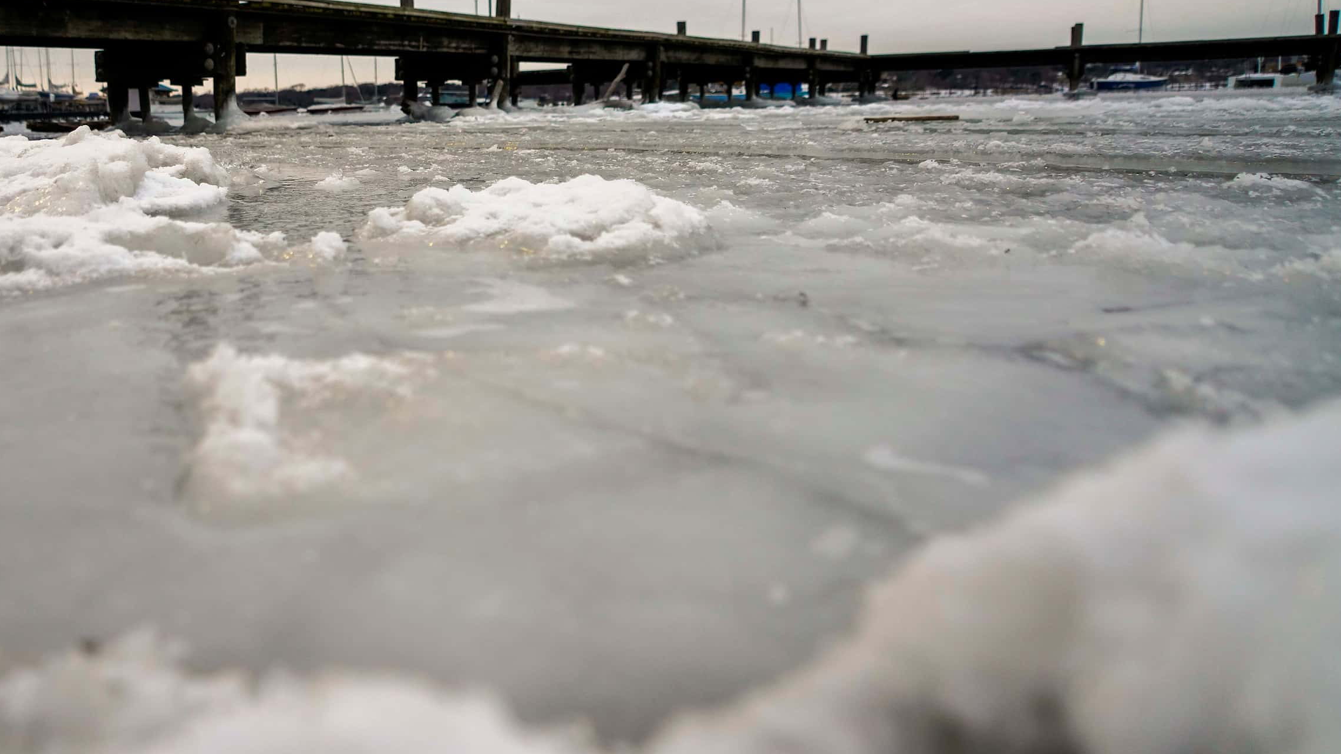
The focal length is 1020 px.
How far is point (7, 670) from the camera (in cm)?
172.3
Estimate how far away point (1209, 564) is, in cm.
167.6
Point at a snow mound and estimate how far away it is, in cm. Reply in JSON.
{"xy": [546, 219], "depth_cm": 355.1}
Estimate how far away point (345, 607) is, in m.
1.800
